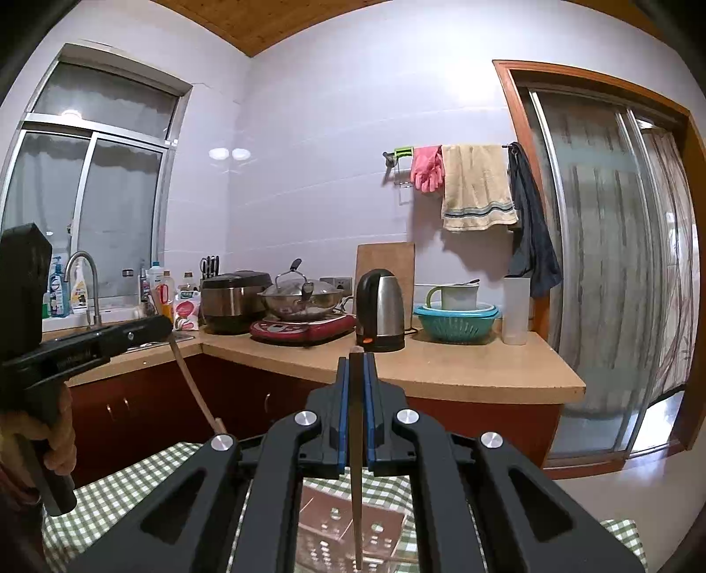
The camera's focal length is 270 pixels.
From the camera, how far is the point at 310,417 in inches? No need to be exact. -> 3 inches
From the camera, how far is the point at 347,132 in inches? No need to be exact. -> 47 inches
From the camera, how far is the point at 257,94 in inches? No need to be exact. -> 57 inches
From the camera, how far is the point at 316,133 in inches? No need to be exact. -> 49 inches
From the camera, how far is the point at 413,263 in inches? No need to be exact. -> 42 inches
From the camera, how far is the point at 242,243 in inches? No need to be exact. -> 59 inches
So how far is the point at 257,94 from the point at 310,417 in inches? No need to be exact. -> 85 inches
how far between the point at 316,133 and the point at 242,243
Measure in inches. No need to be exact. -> 30 inches
